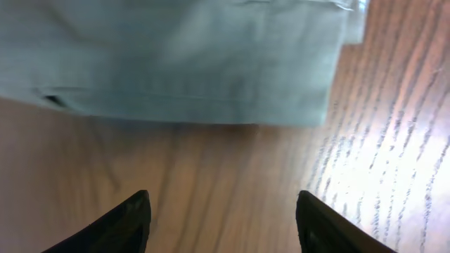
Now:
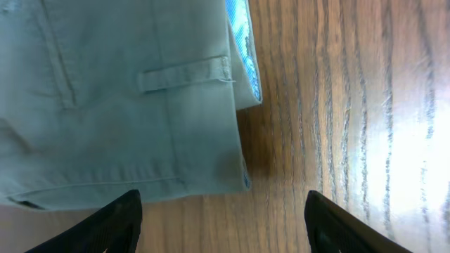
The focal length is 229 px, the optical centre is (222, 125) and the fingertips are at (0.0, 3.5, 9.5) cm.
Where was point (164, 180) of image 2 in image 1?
[236, 101]
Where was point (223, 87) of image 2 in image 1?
[337, 14]
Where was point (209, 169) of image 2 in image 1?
[292, 98]
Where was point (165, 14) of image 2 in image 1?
out of view
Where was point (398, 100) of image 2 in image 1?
out of view
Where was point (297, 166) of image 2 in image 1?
[364, 117]
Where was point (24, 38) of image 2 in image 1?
out of view
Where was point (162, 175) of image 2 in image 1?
[238, 96]
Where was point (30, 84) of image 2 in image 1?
out of view
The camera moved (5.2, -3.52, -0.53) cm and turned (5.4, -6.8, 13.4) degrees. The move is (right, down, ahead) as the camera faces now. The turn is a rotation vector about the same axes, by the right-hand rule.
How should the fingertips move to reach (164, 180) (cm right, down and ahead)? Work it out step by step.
Same point in image 1: (236, 101)
Lens distortion: small
Corrected for the turn = (236, 101) rotated by (-5.4, 6.8, -13.4) degrees = (260, 117)
Parallax in x = 260 - 164 = 96 px
Pixels from centre = 260 - 222 = 38 px
Depth = (focal length * move right - pixels from centre * move ahead) / parallax = (229 * 5.2 - 38 * (-0.53)) / 96 = (1190.8 - (-20.14)) / 96 = 1210.94 / 96 = 12.6 cm
Right of the camera = (x - centre x) * depth / focal length = (164 - 222) * 12.6 / 229 = -3.2 cm
Down from the camera = (y - centre y) * depth / focal length = (180 - 125) * 12.6 / 229 = 3.0 cm
From the fingertips = (right, down, depth) - fingertips = (-3.2, 3.0, 12.6) - (0.0, 3.5, 9.5) = (-3.2, -0.5, 3.1) cm
If I closed now, would that point be between the fingertips? no
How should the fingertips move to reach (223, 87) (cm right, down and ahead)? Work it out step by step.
Same point in image 1: (337, 14)
Lens distortion: small
Corrected for the turn = (337, 14) rotated by (-5.4, 6.8, -13.4) degrees = (339, 7)
Parallax in x = 339 - 223 = 116 px
Pixels from centre = 339 - 222 = 117 px
Depth = (focal length * move right - pixels from centre * move ahead) / parallax = (229 * 5.2 - 117 * (-0.53)) / 116 = (1190.8 - (-62.01)) / 116 = 1252.81 / 116 = 10.8 cm
Right of the camera = (x - centre x) * depth / focal length = (223 - 222) * 10.8 / 229 = 0.0 cm
Down from the camera = (y - centre y) * depth / focal length = (87 - 125) * 10.8 / 229 = -1.8 cm
From the fingertips = (right, down, depth) - fingertips = (0.0, -1.8, 10.8) - (0.0, 3.5, 9.5) = (0.0, -5.3, 1.3) cm
If I closed now, would that point be between the fingertips? no
